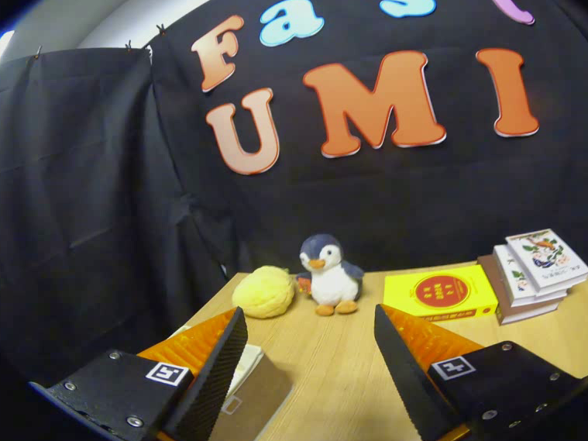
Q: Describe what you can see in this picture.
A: Your gripper's two orange-padded fingers reach toward a light wooden table holding a plush penguin, a fluffy yellow object, a yellow box and a stack of books or boxes, with large letters on a black curtain behind.
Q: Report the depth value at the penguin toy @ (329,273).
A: 55.8 cm
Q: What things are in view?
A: Plush penguin, fluffy yellow object, yellow box, stack of books or boxes, wooden table, black curtain, large letters, gripper fingers.
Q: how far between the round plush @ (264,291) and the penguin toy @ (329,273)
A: 15.9 cm
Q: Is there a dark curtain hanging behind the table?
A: Yes, a black one.
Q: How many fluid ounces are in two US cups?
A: 16 fluid ounces.
